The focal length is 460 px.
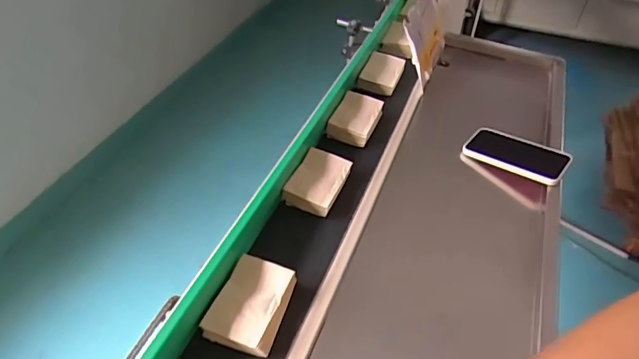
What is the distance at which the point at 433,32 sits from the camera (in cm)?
100.2

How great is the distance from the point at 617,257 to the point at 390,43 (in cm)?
137.6

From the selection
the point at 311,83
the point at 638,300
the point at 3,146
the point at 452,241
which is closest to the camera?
the point at 638,300

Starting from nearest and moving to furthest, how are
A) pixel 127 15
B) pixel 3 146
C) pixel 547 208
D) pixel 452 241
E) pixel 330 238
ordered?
pixel 330 238, pixel 547 208, pixel 452 241, pixel 3 146, pixel 127 15

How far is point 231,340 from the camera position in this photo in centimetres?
49.5

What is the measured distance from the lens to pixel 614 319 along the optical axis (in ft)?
1.147

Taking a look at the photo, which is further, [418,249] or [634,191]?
[634,191]

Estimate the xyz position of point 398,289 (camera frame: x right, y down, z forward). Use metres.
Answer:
(0.201, 0.281, 1.180)

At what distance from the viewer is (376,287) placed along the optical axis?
1181 millimetres

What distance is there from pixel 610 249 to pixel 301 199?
5.321ft

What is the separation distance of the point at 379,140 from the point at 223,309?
41.6cm

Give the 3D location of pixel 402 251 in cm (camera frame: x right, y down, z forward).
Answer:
(20.3, 17.7, 113.8)

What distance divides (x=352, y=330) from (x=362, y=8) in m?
0.924

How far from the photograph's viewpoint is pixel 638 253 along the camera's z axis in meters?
1.752

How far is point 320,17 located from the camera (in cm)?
138.4

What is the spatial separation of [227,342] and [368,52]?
71.1 centimetres

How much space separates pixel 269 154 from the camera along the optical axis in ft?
5.825

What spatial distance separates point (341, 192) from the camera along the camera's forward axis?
69.4 cm

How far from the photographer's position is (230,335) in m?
0.495

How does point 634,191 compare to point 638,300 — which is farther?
point 634,191

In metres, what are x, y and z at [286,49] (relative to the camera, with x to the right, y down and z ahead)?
(-0.104, -0.414, 1.470)

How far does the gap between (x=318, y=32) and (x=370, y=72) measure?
0.579 m

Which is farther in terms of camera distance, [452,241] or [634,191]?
[634,191]
